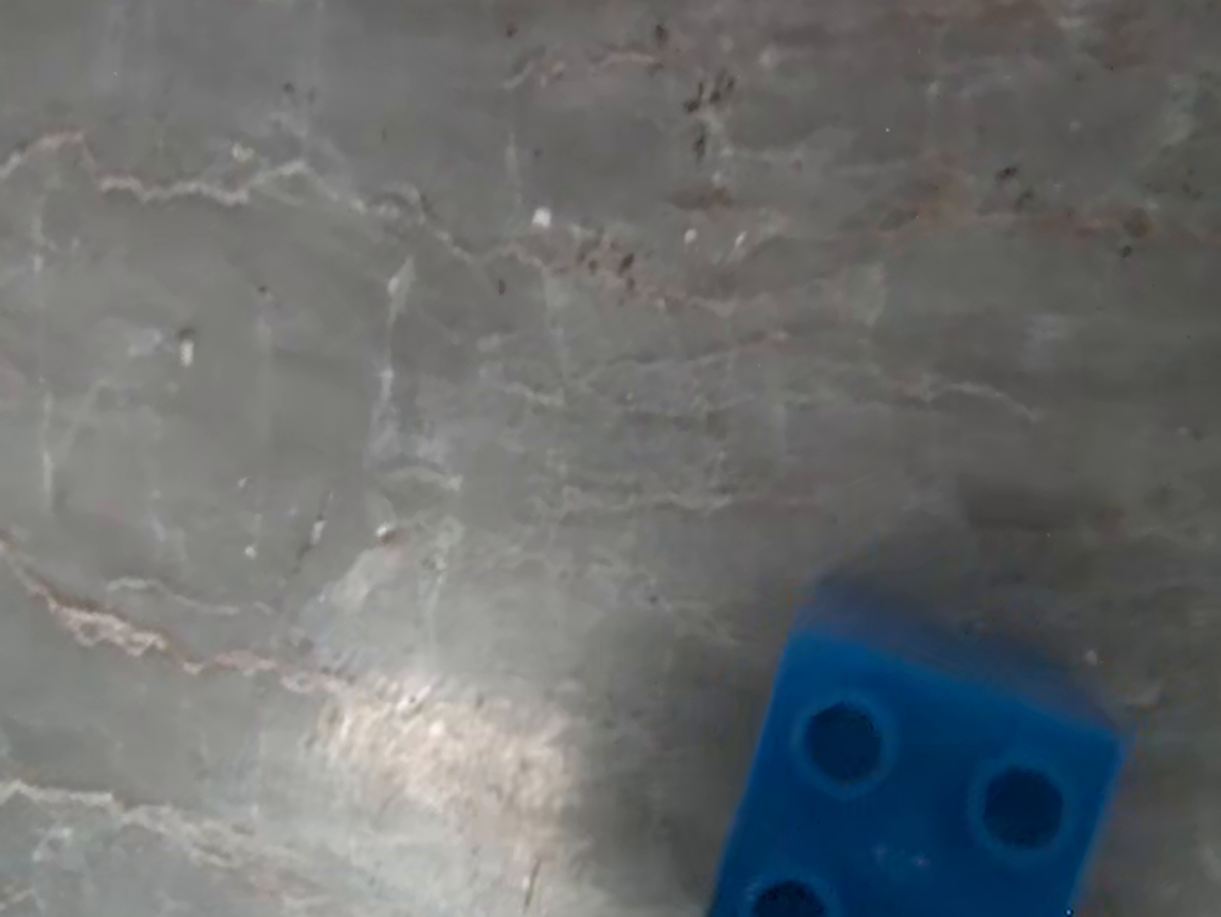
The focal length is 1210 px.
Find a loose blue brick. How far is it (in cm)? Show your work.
Pixel: (906, 820)
Opposite edges: (749, 767), (1082, 884)
Apparent size = sqrt((1082 - 749)^2 + (884 - 767)^2) = 353 px
True size ≈ 3.1 cm
Depth = focal length * true size / apparent size = 1210 * 3.1 / 353 = 10.6 cm
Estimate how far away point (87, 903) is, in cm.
17.5
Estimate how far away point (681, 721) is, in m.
0.154
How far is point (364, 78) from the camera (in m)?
0.155
